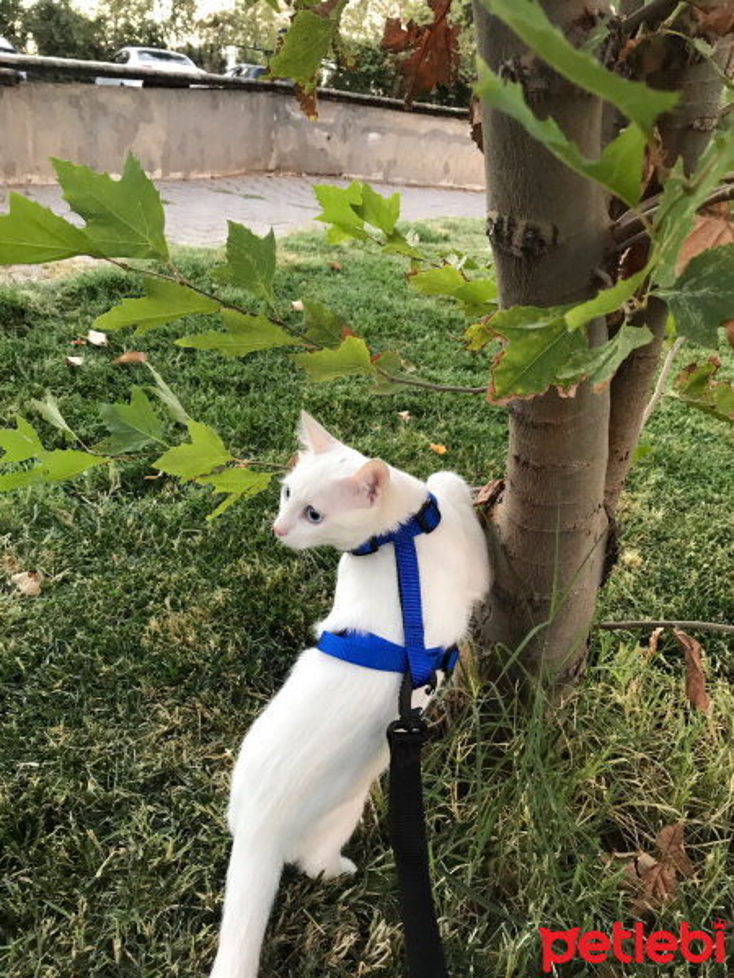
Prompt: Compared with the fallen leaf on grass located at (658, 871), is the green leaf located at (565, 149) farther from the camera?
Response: no

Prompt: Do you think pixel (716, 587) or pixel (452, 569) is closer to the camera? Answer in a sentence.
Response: Comparing how far pixel (716, 587) and pixel (452, 569) are from the camera, the nearer is pixel (452, 569).

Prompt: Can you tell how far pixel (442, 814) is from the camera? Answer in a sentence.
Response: Measured from the camera, pixel (442, 814) is 104.1 cm away.

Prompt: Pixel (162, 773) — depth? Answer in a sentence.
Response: The camera is separated from pixel (162, 773) by 111.0 cm.

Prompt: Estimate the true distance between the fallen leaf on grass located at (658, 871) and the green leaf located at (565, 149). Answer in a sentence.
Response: The fallen leaf on grass located at (658, 871) and the green leaf located at (565, 149) are 73.3 cm apart.

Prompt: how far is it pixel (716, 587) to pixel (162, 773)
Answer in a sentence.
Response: Pixel (162, 773) lies at a distance from pixel (716, 587) of about 80.6 cm.

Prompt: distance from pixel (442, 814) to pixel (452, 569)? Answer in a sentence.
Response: The estimated distance from pixel (452, 569) to pixel (442, 814) is 27.6 cm.

